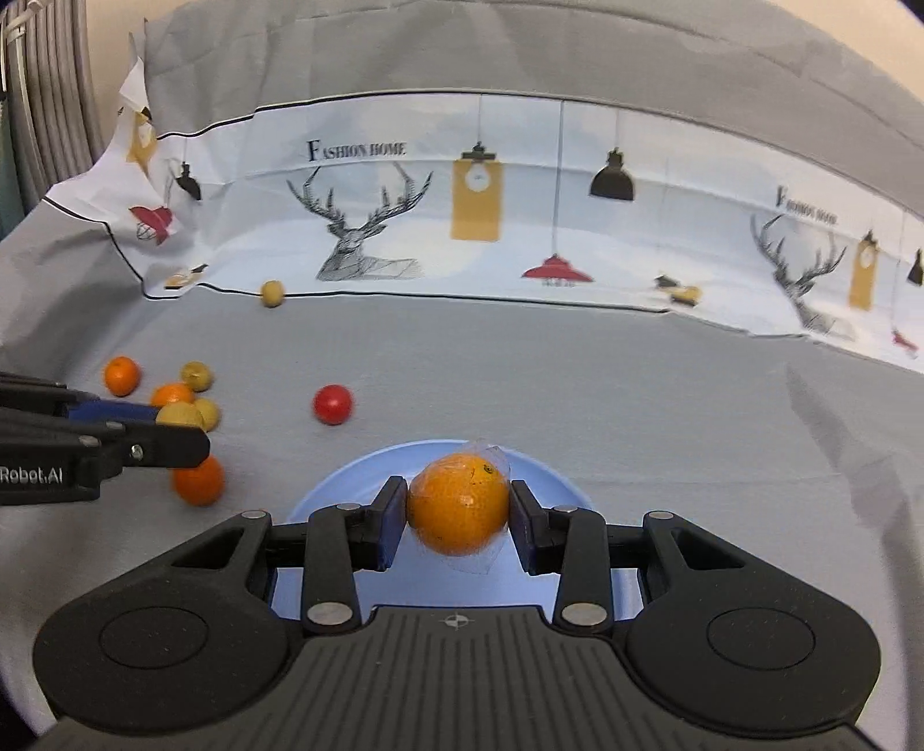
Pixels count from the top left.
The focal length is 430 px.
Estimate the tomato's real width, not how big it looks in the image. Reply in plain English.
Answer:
Close to 33 millimeters.
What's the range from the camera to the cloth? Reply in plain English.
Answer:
I'd estimate 358 millimeters.
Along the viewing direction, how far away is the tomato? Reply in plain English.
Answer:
The camera is 317 millimeters from the tomato.
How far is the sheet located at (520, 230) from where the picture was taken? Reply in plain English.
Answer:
It's roughly 511 millimeters from the lens.
